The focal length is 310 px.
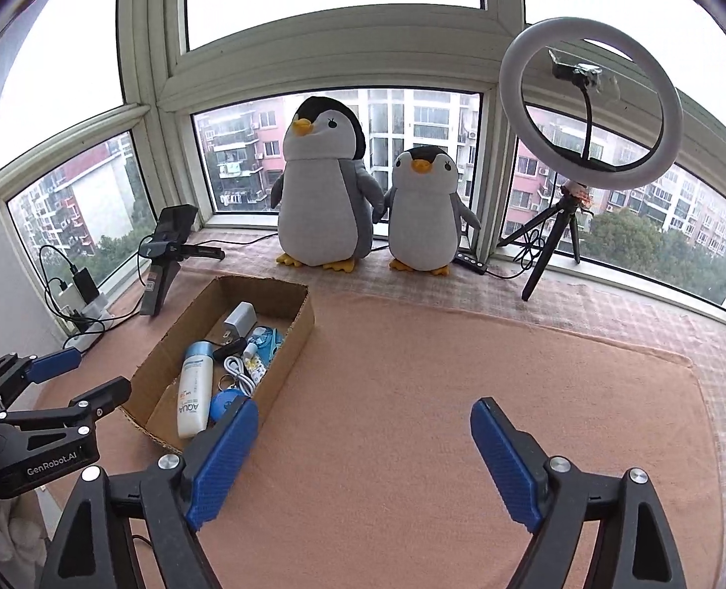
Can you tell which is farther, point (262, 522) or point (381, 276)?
point (381, 276)

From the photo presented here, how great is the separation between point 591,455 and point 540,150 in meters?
0.387

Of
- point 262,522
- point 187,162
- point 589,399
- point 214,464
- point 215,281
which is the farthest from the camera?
point 187,162

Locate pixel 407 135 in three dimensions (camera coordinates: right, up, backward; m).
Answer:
(0.082, 0.299, -0.516)

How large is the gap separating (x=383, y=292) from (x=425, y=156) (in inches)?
9.08

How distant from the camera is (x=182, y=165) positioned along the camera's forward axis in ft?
2.077

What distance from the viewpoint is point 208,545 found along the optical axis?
18.1 centimetres

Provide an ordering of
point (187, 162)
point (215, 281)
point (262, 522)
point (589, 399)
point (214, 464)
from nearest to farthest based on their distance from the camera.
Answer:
point (214, 464) < point (262, 522) < point (589, 399) < point (215, 281) < point (187, 162)

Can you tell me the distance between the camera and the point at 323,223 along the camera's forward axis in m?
0.504

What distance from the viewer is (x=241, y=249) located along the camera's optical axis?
2.181 ft

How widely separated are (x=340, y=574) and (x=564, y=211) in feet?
1.758

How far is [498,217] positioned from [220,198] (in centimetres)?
72.4

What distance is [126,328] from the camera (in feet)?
1.499

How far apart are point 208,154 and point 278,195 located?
1.224 feet

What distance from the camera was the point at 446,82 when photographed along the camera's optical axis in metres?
0.380

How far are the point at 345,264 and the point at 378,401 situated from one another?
0.284m

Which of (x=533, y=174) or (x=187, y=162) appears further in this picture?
(x=187, y=162)

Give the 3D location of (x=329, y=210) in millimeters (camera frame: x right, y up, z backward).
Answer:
(-55, 139, -493)

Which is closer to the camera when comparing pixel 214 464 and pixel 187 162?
pixel 214 464

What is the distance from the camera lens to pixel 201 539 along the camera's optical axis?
7.27 inches

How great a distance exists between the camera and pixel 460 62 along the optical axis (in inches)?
13.35

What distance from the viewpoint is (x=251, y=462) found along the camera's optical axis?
0.875ft

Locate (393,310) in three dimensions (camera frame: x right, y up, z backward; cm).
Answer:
(4.7, -2.5, -47.2)
